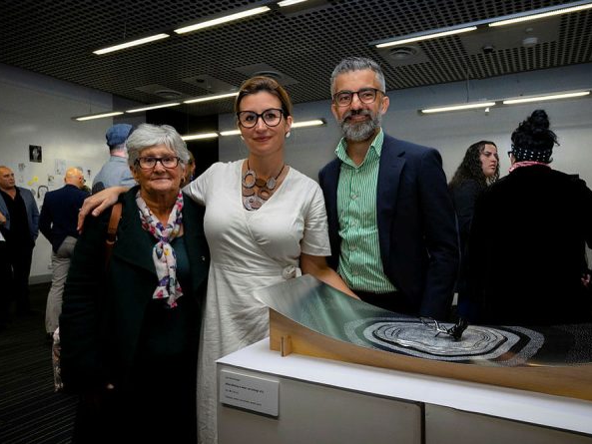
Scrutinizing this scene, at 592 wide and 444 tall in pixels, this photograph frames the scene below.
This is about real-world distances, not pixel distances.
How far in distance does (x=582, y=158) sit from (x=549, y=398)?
7.33m

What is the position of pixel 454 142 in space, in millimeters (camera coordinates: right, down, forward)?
(2804, -1408, 7565)

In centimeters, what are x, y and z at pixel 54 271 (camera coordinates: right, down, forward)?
(-209, 43, 396)

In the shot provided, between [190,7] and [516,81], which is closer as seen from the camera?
[190,7]

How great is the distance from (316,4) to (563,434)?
367cm

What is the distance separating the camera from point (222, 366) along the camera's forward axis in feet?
2.88

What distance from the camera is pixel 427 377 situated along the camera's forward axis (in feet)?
2.53

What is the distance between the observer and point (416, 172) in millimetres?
1352

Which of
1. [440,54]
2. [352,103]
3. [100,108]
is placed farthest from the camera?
[100,108]

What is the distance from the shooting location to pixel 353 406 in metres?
0.73

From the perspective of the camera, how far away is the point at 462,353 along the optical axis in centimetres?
80

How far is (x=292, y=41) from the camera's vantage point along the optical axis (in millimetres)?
5783

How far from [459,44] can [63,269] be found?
5.46 meters

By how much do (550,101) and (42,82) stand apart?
27.7ft

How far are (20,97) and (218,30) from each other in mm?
4183

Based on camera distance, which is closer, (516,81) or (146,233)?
(146,233)

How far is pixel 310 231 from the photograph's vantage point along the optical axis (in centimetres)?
142

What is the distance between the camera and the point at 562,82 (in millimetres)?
6804

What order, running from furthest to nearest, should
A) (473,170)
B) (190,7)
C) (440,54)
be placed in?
(440,54), (190,7), (473,170)

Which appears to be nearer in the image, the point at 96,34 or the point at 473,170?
the point at 473,170

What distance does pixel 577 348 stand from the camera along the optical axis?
2.44ft

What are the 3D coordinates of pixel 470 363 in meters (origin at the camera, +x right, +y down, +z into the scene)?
(0.30, 0.25, 0.74)

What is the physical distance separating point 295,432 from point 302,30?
5.40 metres
